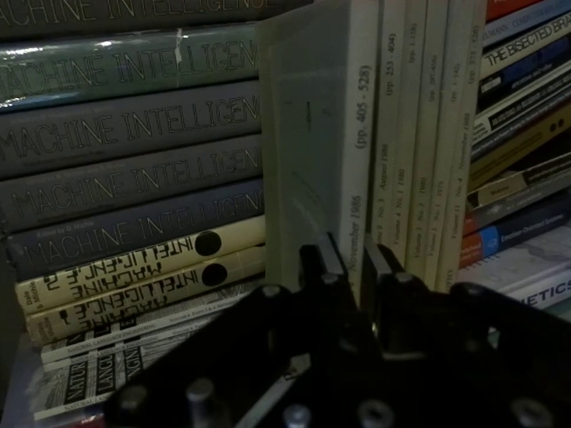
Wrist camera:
<question>State how much farther from the camera the spot at pixel <497, 192> is than the spot at pixel <143, 346>. In mm, please. Leave out the unit.</question>
<answer>129</answer>
<question>Tell me the distance between the camera and the spot at pixel <570, 263>. In mm, please. Leave out the unit.</question>
<answer>485</answer>
<question>does the camera sit more than 200 millimetres from the spot at pixel <177, 245>
(yes/no)</question>
<answer>Yes</answer>
<question>Report the depth value at the spot at pixel <402, 90>. In mm, please. Leave out the unit.</question>
<answer>186</answer>
<question>Tell me the distance from the viewpoint to the spot at pixel <169, 195>. In mm, please. Leave out the unit.</question>
<answer>330</answer>
<question>Report the depth value at the spot at pixel <117, 197>. In mm, please. Leave out the unit.</question>
<answer>312</answer>
